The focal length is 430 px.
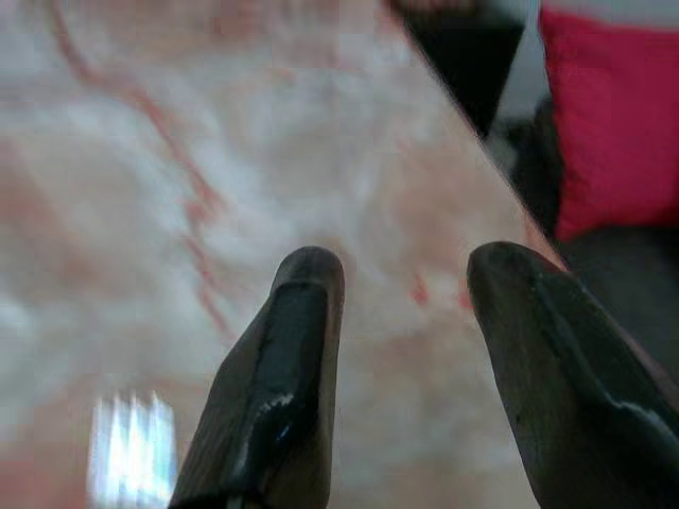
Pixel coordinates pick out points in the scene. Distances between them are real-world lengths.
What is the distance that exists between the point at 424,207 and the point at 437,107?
0.426 feet

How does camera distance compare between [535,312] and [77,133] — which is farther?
[77,133]

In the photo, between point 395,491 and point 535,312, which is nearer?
point 535,312

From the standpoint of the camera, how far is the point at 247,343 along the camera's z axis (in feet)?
0.22

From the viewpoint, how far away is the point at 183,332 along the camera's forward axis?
18.9cm

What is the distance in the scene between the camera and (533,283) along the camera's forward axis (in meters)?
0.07

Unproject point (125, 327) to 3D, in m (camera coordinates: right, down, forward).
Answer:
(-0.096, 0.033, 0.189)

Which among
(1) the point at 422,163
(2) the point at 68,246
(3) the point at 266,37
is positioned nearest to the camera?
(2) the point at 68,246

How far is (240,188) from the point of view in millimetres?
259

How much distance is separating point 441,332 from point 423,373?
24 mm

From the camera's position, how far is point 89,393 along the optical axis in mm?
167

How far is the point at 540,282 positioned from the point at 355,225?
0.17 m

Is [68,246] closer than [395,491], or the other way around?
[395,491]

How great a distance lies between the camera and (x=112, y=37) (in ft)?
1.35

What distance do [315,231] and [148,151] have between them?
135 mm

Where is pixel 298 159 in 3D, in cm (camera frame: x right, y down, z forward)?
(-2.7, -6.3, 28.3)

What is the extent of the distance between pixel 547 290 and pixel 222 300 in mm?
160

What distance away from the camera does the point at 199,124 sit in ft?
1.00

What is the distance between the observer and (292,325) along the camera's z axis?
0.216 feet

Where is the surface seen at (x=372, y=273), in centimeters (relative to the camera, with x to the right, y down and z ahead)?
(1.7, 1.0, 21.9)

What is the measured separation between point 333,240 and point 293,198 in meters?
0.04

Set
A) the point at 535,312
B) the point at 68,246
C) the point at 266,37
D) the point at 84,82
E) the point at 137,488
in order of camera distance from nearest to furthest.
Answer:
the point at 535,312 < the point at 137,488 < the point at 68,246 < the point at 84,82 < the point at 266,37

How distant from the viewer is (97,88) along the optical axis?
33.7 centimetres
